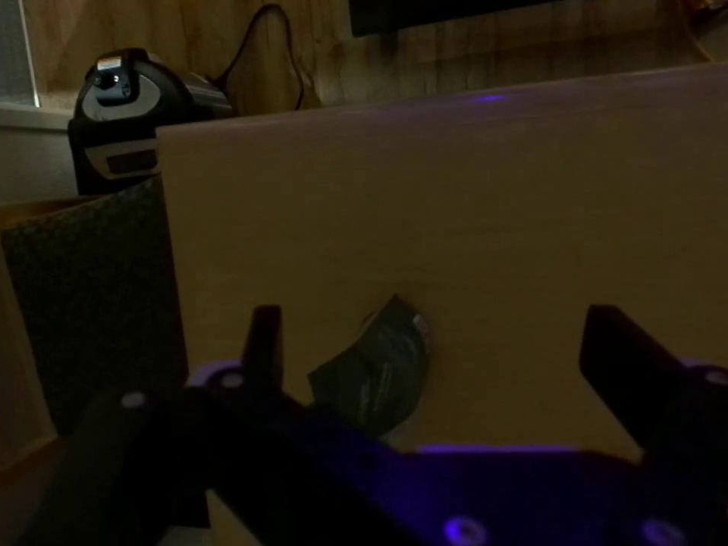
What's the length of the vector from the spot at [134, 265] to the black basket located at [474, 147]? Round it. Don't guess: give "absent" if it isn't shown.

absent

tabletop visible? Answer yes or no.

Yes.

